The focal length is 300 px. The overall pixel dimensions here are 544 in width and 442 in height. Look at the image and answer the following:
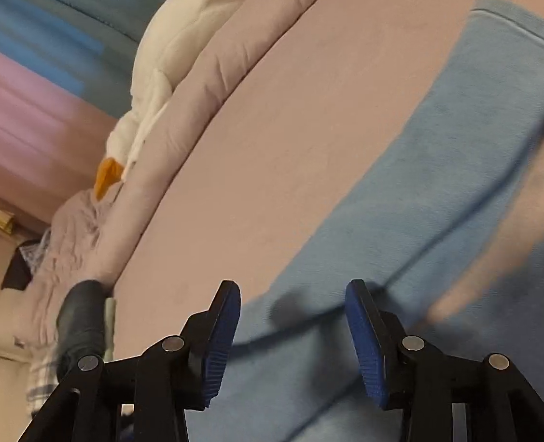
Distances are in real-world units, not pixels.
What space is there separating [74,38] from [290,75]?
1.262m

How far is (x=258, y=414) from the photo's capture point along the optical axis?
0.156 metres

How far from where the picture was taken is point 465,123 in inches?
4.27

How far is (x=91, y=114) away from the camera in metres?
1.184

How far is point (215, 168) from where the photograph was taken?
40.3 centimetres

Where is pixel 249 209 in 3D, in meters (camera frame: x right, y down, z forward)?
(-0.021, -0.011, 0.281)

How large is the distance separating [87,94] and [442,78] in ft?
4.851

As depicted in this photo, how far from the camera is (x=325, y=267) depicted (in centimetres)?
14.7

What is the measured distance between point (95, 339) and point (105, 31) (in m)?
1.174

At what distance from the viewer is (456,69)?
0.368 ft

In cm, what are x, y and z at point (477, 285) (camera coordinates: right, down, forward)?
(8.5, 2.8, 10.2)

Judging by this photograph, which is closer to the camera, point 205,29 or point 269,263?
point 269,263

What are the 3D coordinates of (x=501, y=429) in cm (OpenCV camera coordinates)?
(4.9, 4.7, 3.9)

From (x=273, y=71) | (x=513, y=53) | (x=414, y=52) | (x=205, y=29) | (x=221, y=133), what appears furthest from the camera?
(x=205, y=29)

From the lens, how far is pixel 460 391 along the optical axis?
5.8 centimetres

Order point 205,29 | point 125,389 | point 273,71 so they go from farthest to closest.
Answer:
point 205,29 → point 273,71 → point 125,389

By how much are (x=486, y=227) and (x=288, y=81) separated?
292mm

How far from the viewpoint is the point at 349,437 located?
114 mm

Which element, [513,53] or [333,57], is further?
[333,57]

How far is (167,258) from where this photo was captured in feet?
1.393

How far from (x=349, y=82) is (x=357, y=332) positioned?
0.212 meters

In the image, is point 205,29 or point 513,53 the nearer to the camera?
point 513,53

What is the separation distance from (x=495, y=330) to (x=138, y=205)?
616 mm
